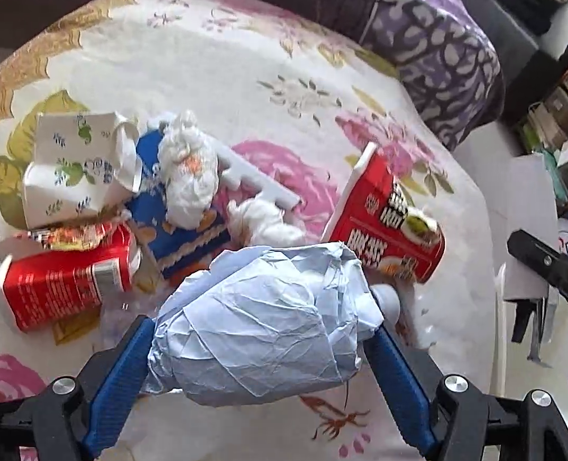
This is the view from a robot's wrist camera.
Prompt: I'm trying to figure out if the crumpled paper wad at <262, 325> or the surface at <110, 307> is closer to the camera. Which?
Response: the crumpled paper wad at <262, 325>

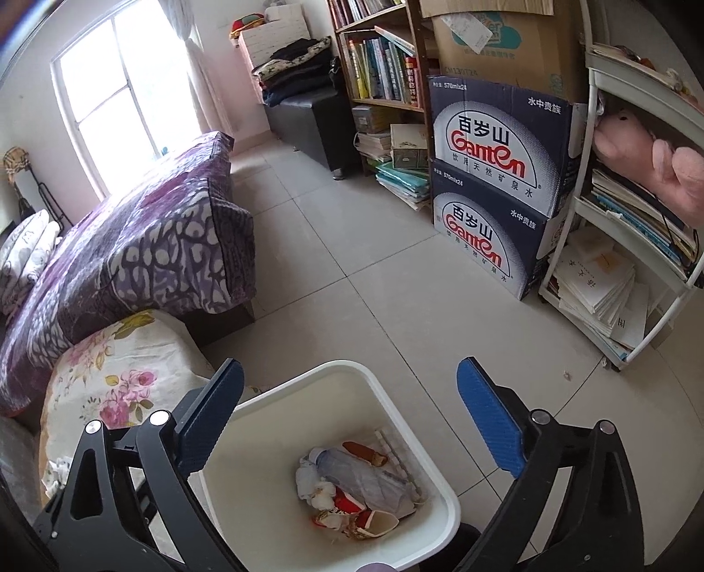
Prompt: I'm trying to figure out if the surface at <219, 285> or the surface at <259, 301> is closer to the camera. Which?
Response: the surface at <219, 285>

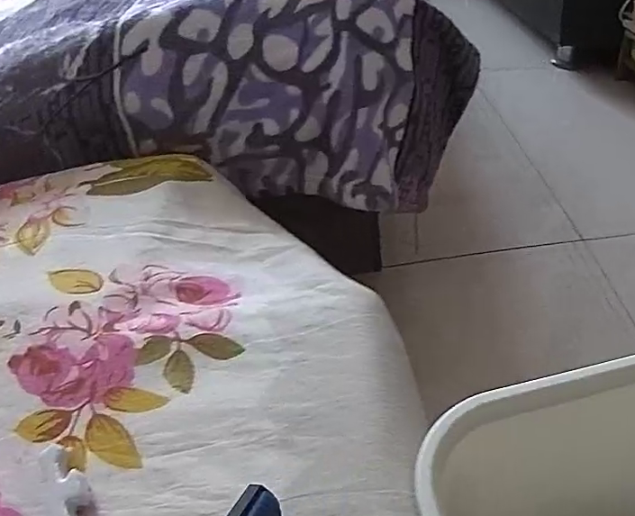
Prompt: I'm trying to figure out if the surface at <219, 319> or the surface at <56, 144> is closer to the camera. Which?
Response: the surface at <219, 319>

